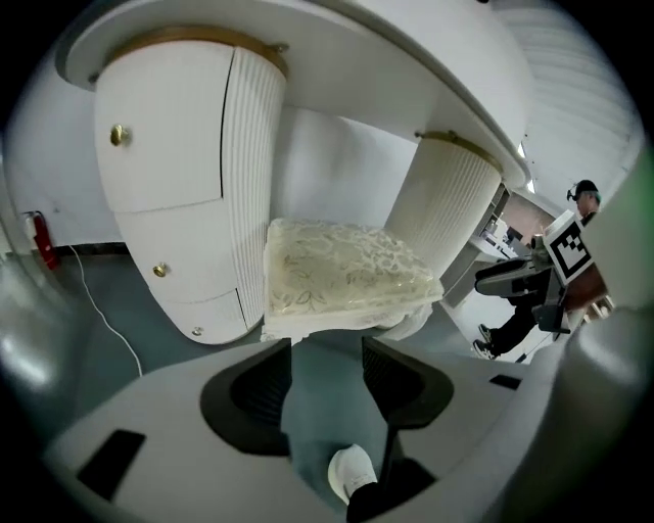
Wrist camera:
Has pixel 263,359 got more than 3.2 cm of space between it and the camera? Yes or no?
Yes
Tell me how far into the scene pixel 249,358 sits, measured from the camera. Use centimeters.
Roughly 6.3 cm
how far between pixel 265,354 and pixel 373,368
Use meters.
Roughly 0.063 m
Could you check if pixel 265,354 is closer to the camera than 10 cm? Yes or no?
Yes
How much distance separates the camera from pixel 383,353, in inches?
Roughly 2.9 in
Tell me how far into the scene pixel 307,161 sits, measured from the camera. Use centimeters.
Roughly 61.0 cm
